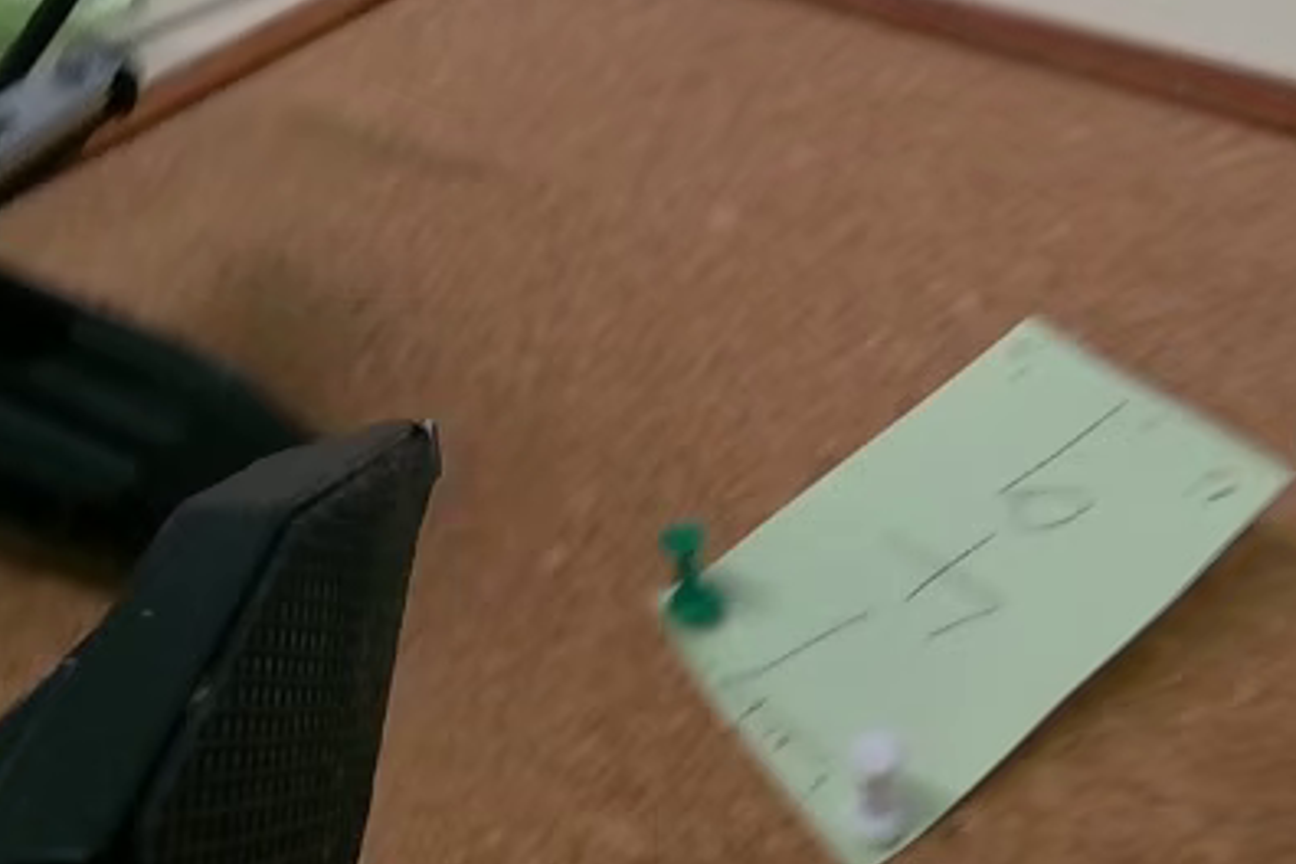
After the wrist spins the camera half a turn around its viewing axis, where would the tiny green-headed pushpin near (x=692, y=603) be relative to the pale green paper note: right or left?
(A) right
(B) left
(A) right
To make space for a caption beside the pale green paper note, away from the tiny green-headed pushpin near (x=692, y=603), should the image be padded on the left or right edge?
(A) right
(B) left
(A) right
